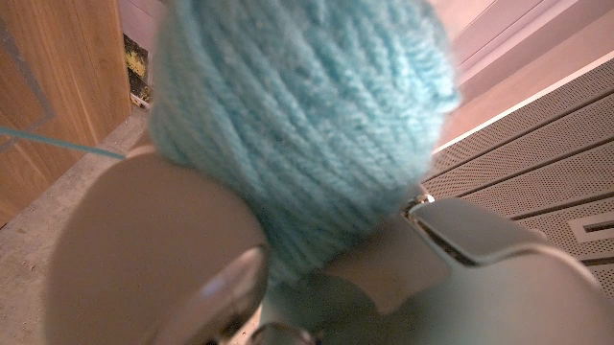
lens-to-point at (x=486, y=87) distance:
0.421m
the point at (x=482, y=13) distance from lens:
0.352m
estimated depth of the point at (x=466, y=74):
0.415m
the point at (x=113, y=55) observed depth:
0.604m
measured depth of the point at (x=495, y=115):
0.450m
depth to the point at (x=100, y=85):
0.615m
